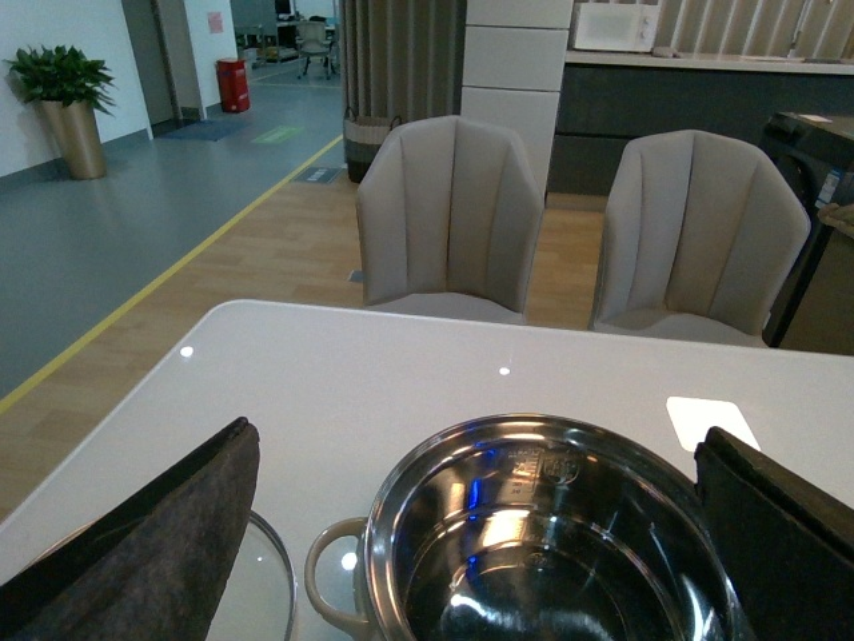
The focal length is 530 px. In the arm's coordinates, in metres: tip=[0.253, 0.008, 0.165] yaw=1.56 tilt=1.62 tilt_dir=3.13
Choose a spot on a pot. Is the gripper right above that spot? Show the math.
Pot: at (521, 526)
Where the gripper would land: below the picture
Offset right in the picture ≈ 0.076 m
Offset up in the picture ≈ 0.224 m
Picture right, in the arm's axes = (cos(yaw), sin(yaw)) = (cos(1.56), sin(1.56)) = (0.011, 1.000)
Picture up, in the arm's axes = (-sin(yaw), cos(yaw)) = (-1.000, 0.011)
Move = offset right × picture right + offset up × picture up = 0.076 × (0.011, 1.000) + 0.224 × (-1.000, 0.011) = (-0.223, 0.078) m
Goal = tip + move = (0.253, 0.008) + (-0.223, 0.078) = (0.030, 0.086) m
Distance to move = √((-0.223)² + 0.078²) = 0.236 m
Lined up (within 0.02 m)? 0.236 ≥ 0.02, so no
